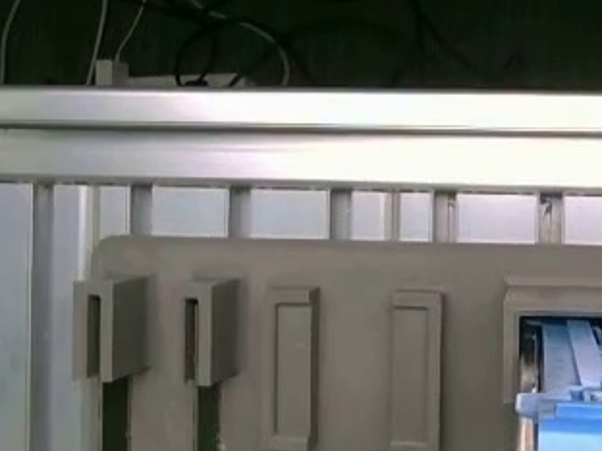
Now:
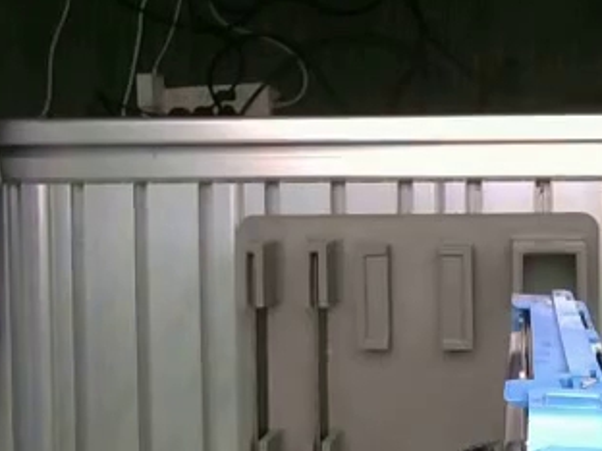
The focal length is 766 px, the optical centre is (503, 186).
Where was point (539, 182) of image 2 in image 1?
[545, 195]
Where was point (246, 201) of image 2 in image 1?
[102, 213]
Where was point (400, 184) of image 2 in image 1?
[334, 193]
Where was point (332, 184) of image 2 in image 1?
[232, 190]
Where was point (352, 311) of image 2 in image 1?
[256, 389]
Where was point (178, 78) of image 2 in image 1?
[144, 66]
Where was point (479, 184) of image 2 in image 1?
[453, 196]
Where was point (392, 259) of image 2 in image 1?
[320, 310]
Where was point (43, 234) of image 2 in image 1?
out of view
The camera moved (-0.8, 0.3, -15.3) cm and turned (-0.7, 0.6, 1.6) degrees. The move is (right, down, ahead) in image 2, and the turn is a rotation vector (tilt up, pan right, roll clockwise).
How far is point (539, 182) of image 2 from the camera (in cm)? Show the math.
Same point in image 1: (545, 195)
Lens distortion: small
Without the rotation = (545, 195) rotated by (0.7, -0.6, -1.6) degrees = (537, 185)
Disparity in y = 185 - 182 = 3 px, too small to triangulate
Estimated depth ≈ 44.1 cm
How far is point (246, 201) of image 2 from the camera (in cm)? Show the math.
Same point in image 1: (102, 213)
Lens distortion: small
Without the rotation = (102, 213) rotated by (0.7, -0.6, -1.6) degrees = (93, 215)
Disparity in x = 93 - 246 = -153 px
Pixels from centre = 93 - 503 = -410 px
Depth = (focal length × move right - pixels from centre × move ahead) / disparity = (766 × (-0.8) - (-410) × (-15.3)) / (-153) = (-612.8 - 6273) / (-153) = -6885.8 / (-153) = 45.0 cm
